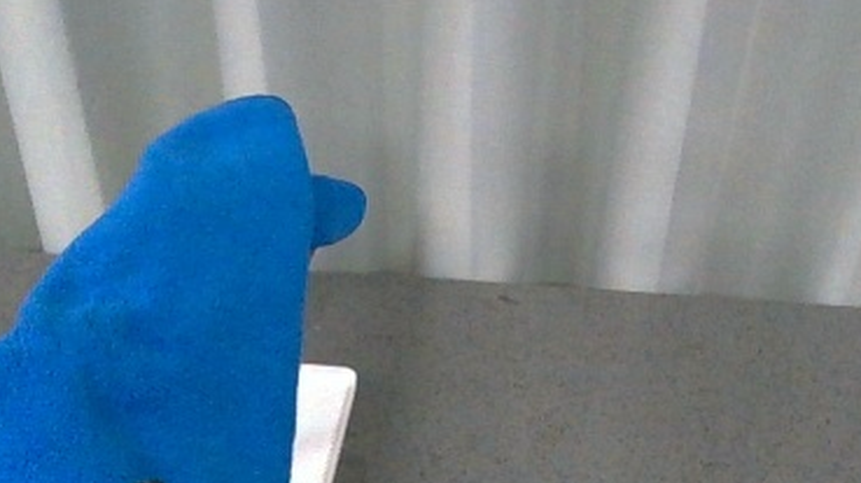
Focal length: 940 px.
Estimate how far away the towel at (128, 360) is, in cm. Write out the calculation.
Real size ≈ 11.0 cm
Endpoints: (5, 331), (296, 400)
Apparent size = √((296 − 5)² + (400 − 331)²) = 299 px
Depth = focal length × real size / apparent size = 940 × 11.0 / 299 = 34.6 cm
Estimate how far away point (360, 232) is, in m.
0.709
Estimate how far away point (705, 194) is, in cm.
66.3
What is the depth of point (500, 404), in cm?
57.8
